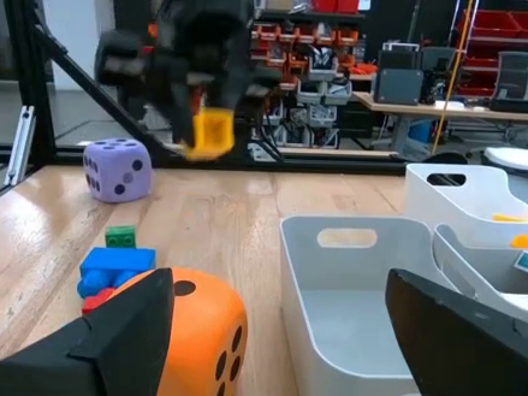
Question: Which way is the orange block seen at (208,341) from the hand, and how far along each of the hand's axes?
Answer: left 0.032 meters / down 0.085 meters / forward 0.084 meters

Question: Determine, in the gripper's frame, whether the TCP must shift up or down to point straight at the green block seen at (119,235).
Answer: down

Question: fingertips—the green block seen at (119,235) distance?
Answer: about 0.338 meters

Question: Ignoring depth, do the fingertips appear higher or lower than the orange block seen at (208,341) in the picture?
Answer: higher

